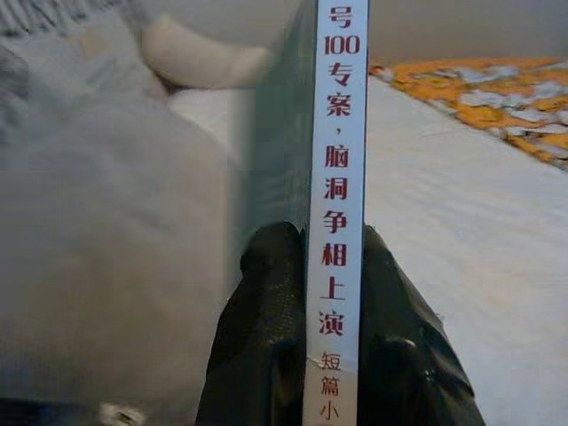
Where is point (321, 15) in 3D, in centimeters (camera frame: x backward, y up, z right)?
(-7.4, 4.1, 0.7)

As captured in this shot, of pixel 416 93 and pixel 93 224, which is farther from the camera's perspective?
pixel 416 93

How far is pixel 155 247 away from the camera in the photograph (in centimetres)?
24.7

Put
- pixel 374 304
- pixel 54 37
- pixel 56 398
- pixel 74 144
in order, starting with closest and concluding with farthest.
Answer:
pixel 374 304, pixel 56 398, pixel 74 144, pixel 54 37

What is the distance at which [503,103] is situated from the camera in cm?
93.7

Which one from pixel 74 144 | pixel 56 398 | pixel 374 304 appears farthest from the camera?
pixel 74 144

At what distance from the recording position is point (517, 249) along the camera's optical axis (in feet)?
1.52

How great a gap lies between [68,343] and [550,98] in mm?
1194

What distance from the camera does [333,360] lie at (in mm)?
62

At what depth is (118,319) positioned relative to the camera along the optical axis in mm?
204

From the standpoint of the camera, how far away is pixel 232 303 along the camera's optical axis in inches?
2.74

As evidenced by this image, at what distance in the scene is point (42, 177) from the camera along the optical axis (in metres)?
0.24

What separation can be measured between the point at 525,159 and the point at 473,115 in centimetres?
22.3

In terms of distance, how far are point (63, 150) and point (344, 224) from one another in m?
0.27

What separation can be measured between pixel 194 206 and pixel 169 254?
0.229 feet

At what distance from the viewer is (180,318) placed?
227 mm

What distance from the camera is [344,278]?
0.07 metres

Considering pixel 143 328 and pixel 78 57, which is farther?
pixel 78 57

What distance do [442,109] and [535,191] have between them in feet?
1.32

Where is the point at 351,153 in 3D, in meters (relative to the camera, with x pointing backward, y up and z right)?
(-0.070, 0.012, 0.012)

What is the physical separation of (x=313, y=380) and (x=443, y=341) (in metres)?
0.02

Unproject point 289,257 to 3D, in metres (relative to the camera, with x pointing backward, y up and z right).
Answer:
(-0.075, -0.009, 0.001)
